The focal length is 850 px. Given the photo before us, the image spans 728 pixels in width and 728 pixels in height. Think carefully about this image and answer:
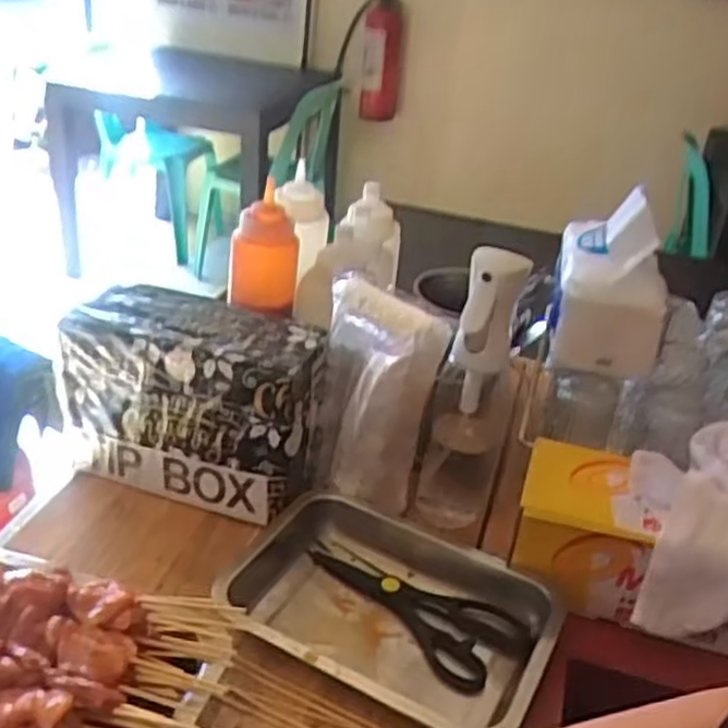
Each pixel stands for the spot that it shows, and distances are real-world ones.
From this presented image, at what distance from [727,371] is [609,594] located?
262 millimetres

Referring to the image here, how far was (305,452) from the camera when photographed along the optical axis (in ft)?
2.650

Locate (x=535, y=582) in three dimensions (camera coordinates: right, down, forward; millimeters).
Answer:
(148, 188, 732)

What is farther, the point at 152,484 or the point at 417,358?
the point at 152,484

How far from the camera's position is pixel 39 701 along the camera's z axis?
483mm

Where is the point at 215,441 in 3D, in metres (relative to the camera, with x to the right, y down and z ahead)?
(-0.135, 0.071, 0.770)

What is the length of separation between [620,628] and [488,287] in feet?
1.024

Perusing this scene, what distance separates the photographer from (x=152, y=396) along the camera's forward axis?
765 mm

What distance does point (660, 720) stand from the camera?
394mm

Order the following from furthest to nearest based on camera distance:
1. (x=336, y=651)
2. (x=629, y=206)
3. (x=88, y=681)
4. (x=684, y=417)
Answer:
(x=629, y=206), (x=684, y=417), (x=336, y=651), (x=88, y=681)

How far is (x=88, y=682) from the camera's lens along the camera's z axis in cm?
50.3

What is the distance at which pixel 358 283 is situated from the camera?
75.8cm

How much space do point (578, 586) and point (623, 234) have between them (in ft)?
1.120

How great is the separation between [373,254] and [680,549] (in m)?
0.458

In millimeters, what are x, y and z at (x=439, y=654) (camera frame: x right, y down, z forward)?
(62, 236, 694)

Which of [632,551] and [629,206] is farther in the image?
[629,206]

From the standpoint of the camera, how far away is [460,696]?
664 millimetres

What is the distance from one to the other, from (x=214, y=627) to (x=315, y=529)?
6.41 inches

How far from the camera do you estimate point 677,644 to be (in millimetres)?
721

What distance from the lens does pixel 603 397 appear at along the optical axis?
2.656ft

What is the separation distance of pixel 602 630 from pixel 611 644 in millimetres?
14

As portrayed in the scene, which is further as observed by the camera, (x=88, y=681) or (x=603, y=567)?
(x=603, y=567)

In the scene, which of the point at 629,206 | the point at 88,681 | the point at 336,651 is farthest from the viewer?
the point at 629,206
